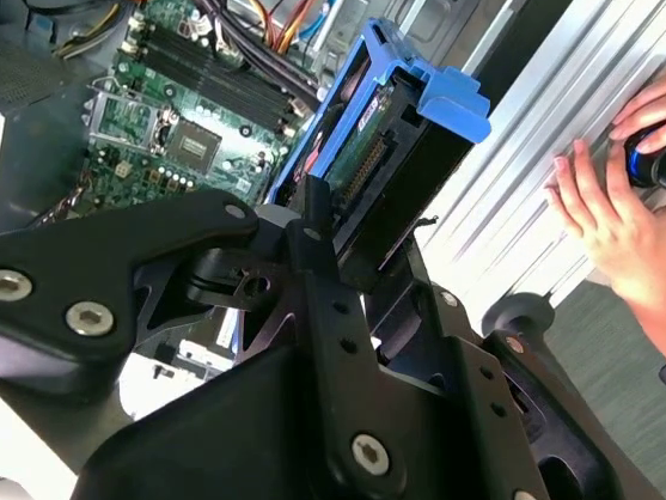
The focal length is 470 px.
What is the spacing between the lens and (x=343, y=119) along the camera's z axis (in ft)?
0.499

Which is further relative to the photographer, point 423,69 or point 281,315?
point 423,69

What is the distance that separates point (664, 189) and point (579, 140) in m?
0.082

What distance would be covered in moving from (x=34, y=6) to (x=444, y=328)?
1.482 feet

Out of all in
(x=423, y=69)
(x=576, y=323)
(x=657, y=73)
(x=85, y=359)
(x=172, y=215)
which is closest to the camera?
(x=85, y=359)

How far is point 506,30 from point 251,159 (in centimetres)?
26.3

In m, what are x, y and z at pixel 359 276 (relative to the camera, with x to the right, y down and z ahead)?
(0.008, 0.008, 0.140)

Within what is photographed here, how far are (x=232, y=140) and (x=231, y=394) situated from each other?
395 mm

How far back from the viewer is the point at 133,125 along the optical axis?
432 millimetres

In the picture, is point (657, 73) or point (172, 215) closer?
point (172, 215)

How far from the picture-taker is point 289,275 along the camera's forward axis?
0.333 feet

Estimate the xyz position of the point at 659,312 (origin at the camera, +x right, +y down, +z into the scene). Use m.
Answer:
(0.349, 0.067, 0.512)

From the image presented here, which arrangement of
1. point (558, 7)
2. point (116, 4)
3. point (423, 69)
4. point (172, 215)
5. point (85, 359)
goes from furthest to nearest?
point (116, 4), point (558, 7), point (423, 69), point (172, 215), point (85, 359)

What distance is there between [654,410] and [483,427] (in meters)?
2.279

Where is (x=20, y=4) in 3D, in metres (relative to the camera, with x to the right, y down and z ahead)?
(-0.263, -0.207, 0.388)

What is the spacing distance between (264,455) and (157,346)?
355mm

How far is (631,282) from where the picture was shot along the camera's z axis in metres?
0.487

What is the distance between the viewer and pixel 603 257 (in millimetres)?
483

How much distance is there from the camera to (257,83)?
1.335 ft

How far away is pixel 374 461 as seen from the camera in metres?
0.065

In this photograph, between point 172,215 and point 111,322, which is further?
point 172,215

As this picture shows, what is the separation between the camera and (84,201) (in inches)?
18.50

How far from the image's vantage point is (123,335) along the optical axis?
0.220 feet
